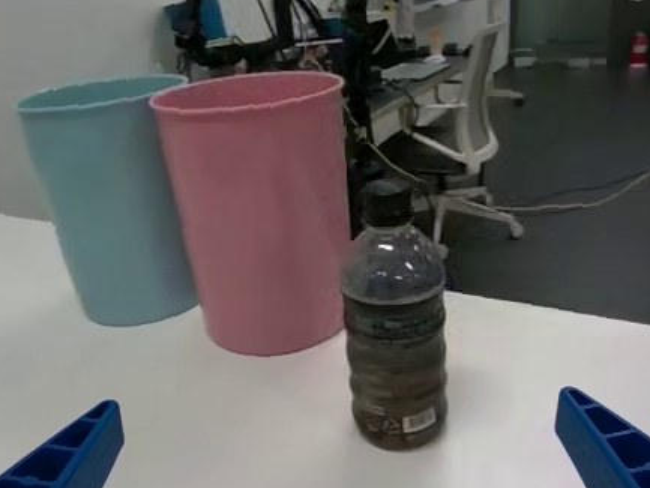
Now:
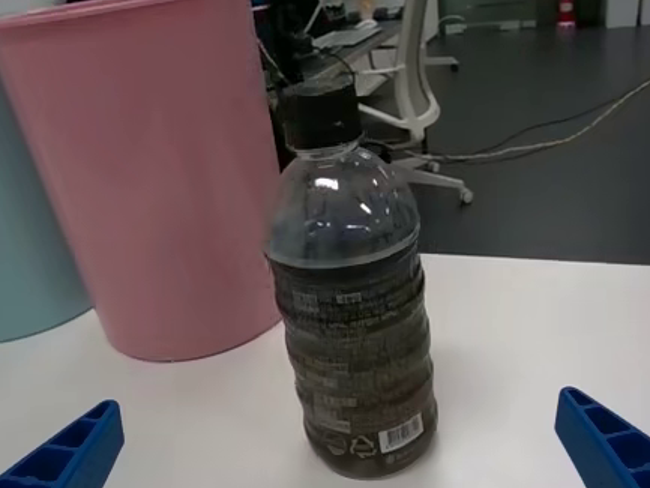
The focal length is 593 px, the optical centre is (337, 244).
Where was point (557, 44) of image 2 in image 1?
[627, 86]
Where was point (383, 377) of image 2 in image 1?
[410, 379]
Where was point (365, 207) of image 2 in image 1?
[409, 266]
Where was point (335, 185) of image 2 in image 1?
[391, 249]
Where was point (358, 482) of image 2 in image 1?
[386, 452]
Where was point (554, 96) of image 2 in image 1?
[616, 139]
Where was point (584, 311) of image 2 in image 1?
[573, 352]
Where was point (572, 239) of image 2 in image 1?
[616, 284]
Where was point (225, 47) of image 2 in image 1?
[322, 134]
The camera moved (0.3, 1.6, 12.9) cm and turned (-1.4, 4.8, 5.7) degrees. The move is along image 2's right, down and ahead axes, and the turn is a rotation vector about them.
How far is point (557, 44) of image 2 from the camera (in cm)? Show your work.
Same point in image 1: (627, 86)
Lens distortion: small
Corrected for the turn = (627, 86) rotated by (1.4, -4.8, -5.7) degrees = (553, 51)
Shift in y = 51 − 44 = 7 px, too small to triangulate
Depth ≈ 531.5 cm
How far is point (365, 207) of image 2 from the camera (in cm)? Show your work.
Same point in image 1: (409, 266)
Lens distortion: small
Corrected for the turn = (409, 266) rotated by (1.4, -4.8, -5.7) degrees = (360, 247)
Shift in y = 247 − 207 = 40 px
Pixels from centre = 247 − 244 = 3 px
Depth = (focal length × move down − pixels from centre × move ahead) ÷ shift = (593 × 1.6 − 3 × 12.9) ÷ 40 = (948.8 − 38.7) ÷ 40 = 910.1 ÷ 40 = 22.8 cm
